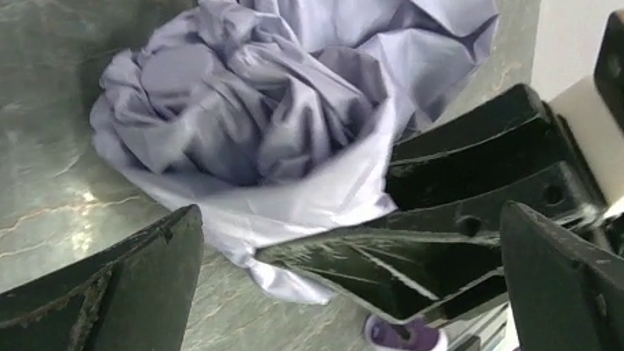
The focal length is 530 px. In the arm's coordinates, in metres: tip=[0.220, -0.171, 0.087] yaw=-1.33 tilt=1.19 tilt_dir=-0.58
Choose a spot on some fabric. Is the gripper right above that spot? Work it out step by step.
Fabric: at (260, 109)
Spot straight below the gripper: (222, 199)
Error right in the picture ≈ 0.011 m
Error up in the picture ≈ 0.028 m
Picture right, in the arm's axes = (cos(yaw), sin(yaw)) = (cos(-1.33), sin(-1.33)) = (0.238, -0.971)
Picture up, in the arm's axes = (-sin(yaw), cos(yaw)) = (0.971, 0.238)
Move = error right * picture right + error up * picture up = 0.011 * (0.238, -0.971) + 0.028 * (0.971, 0.238) = (0.030, -0.004) m
Goal = tip + move = (0.220, -0.171) + (0.030, -0.004) = (0.250, -0.175) m
Distance to move = sqrt(0.030^2 + (-0.004)^2) = 0.030 m
Lined up (within 0.02 m)? 0.030 >= 0.02, so no
